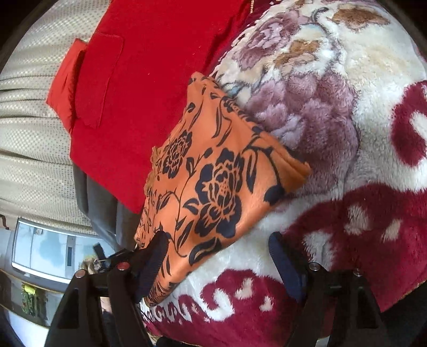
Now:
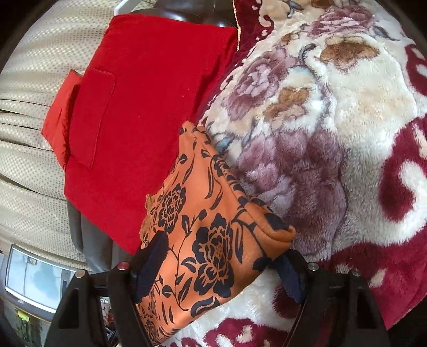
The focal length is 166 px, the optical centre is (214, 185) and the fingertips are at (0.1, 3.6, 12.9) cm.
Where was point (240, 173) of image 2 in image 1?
[249, 113]
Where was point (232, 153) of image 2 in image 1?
[241, 99]
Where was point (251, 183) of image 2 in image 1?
[259, 124]
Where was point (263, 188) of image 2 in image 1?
[271, 127]
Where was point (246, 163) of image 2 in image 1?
[255, 106]
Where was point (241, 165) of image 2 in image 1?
[249, 109]
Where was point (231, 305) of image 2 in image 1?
[233, 254]
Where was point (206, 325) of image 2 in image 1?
[204, 277]
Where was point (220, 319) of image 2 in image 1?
[220, 270]
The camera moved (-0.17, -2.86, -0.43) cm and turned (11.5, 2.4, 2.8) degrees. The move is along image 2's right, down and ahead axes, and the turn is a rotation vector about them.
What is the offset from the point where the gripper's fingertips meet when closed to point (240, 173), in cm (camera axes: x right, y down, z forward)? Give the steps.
Same point in image 1: (249, 113)
Lens distortion: too large to triangulate
Depth by eye ≈ 18.0 cm
Right of the camera = (x − centre x) × depth / focal length = (240 − 214) × 18.0 / 166 = 2.8 cm
Down from the camera = (y − centre y) × depth / focal length = (173 − 185) × 18.0 / 166 = -1.3 cm
Offset = (right, down, depth) − fingertips = (2.8, -1.3, 18.0) − (0.1, 3.6, 12.9) = (2.7, -4.9, 5.1) cm
Between the fingers? no
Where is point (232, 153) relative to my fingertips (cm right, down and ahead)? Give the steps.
Same point in image 1: (241, 99)
Lens distortion: too large to triangulate
Depth by eye ≈ 20.2 cm
Right of the camera = (x − centre x) × depth / focal length = (232 − 214) × 20.2 / 166 = 2.2 cm
Down from the camera = (y − centre y) × depth / focal length = (153 − 185) × 20.2 / 166 = -3.9 cm
Offset = (right, down, depth) − fingertips = (2.2, -3.9, 20.2) − (0.1, 3.6, 12.9) = (2.1, -7.5, 7.3) cm
Between the fingers? no
